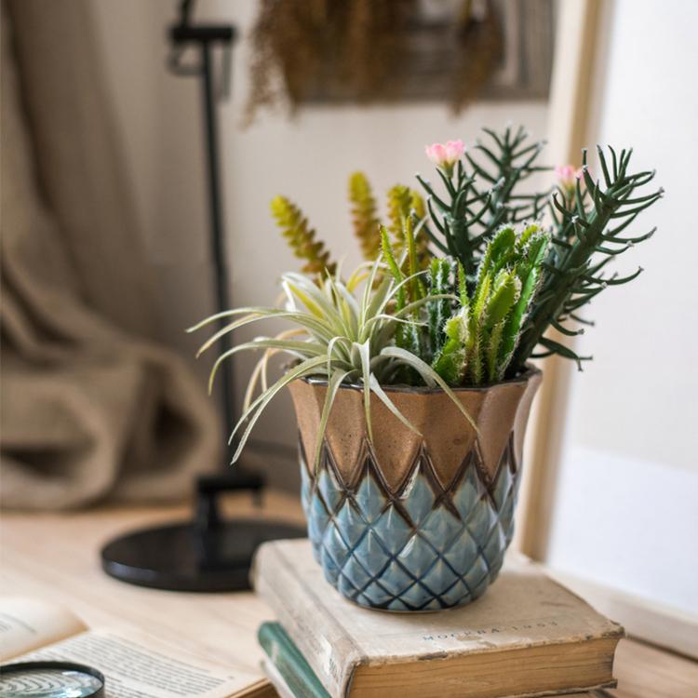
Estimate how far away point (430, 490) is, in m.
0.85
